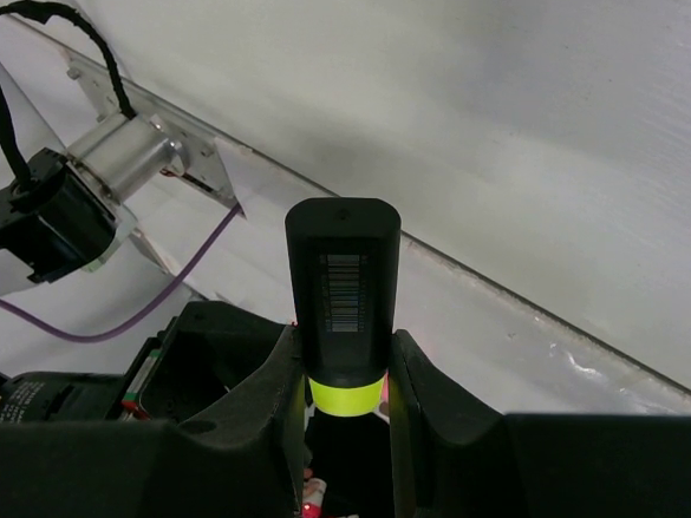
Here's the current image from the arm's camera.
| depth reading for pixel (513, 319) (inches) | 13 |
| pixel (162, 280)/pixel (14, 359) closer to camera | pixel (14, 359) |
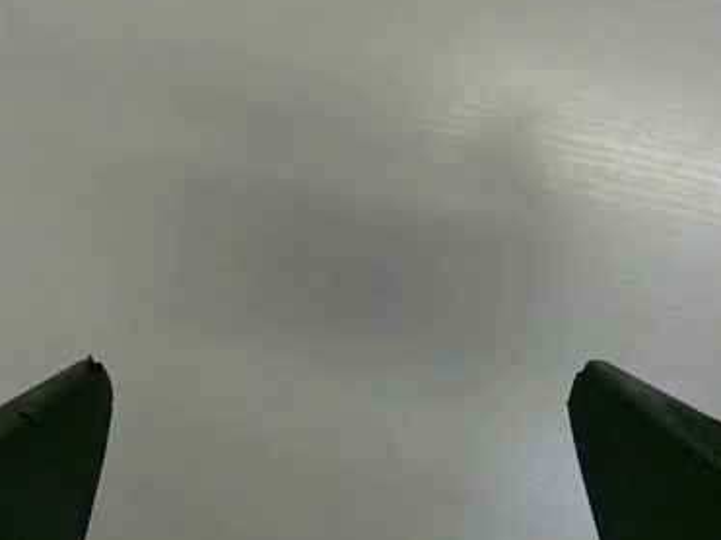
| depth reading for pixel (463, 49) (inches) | 15 |
